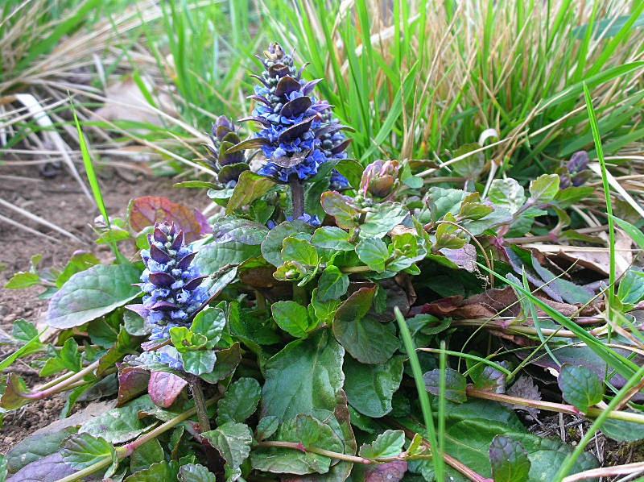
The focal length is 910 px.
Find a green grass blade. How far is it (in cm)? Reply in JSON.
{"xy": [605, 193], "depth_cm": 32.9}
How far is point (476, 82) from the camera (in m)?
0.49
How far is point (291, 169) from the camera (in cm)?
36.7
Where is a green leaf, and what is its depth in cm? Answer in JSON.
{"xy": [92, 294], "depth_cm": 39.9}
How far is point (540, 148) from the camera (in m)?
0.47
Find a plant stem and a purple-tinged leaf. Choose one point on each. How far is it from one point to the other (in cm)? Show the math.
Plant stem: pixel (316, 451), depth ~ 33.8 cm
Purple-tinged leaf: pixel (167, 214), depth ~ 43.0 cm
Gap in the image plane ~ 11.5 cm
Depth gap = 43.0 - 33.8 = 9.2 cm
Straight-line distance = sqrt(gap in the image plane**2 + depth gap**2) = sqrt(11.5**2 + 9.2**2) = 14.7 cm
